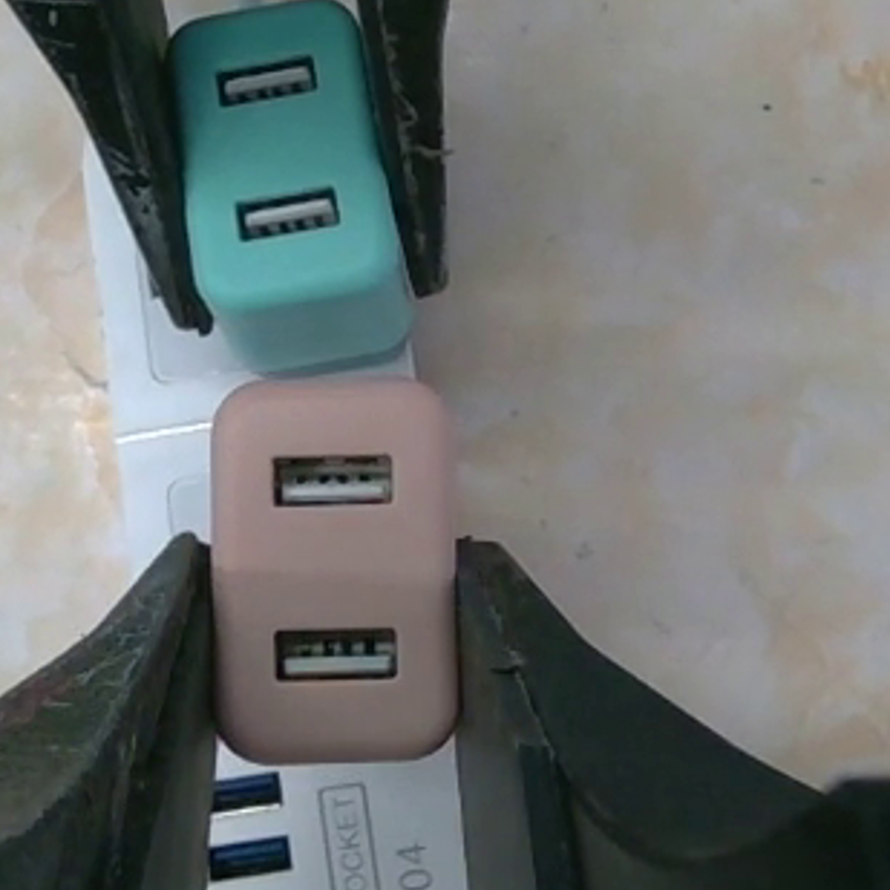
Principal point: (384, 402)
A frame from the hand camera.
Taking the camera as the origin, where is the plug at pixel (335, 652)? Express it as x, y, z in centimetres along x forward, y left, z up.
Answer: (12.8, 0.5, -2.6)
